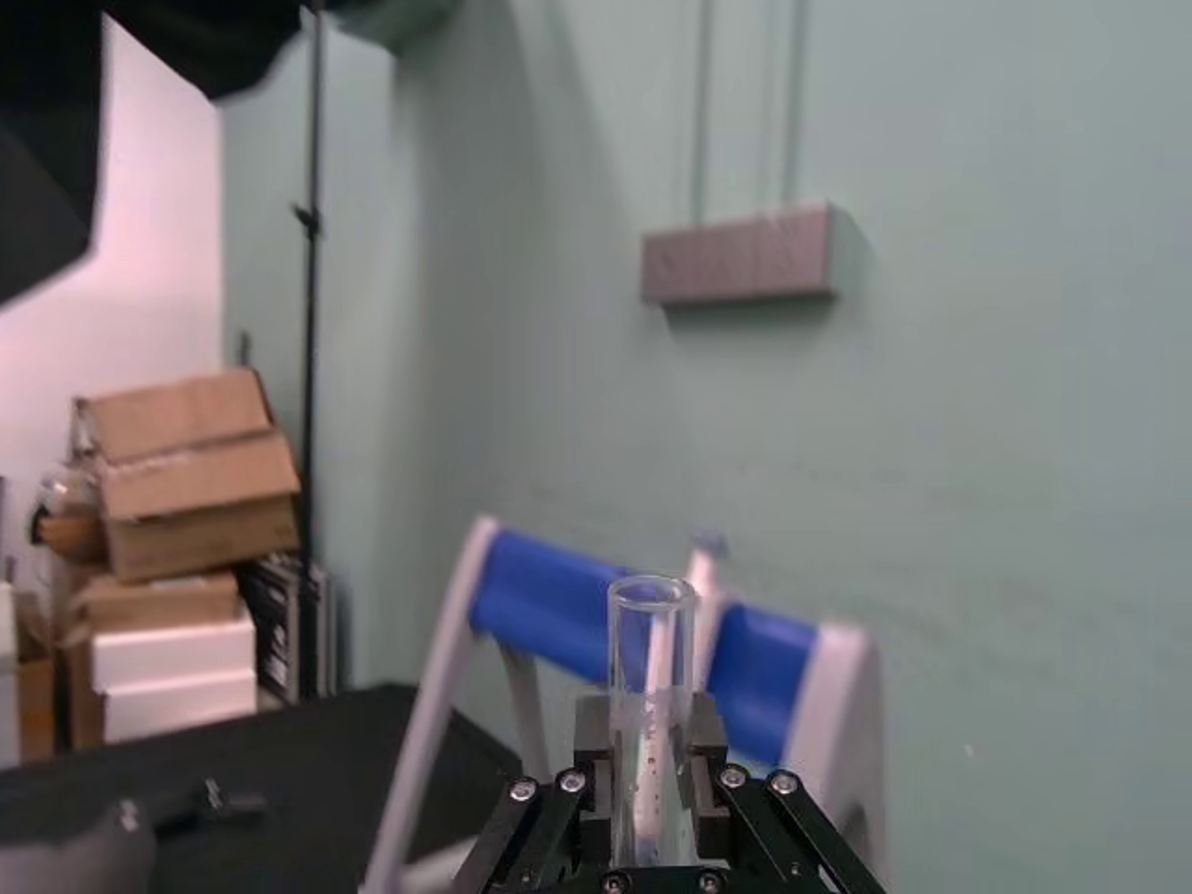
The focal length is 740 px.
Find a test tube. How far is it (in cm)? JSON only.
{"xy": [647, 762], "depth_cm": 15.1}
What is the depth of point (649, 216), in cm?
96.1
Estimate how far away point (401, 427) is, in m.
1.515
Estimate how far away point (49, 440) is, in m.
2.265
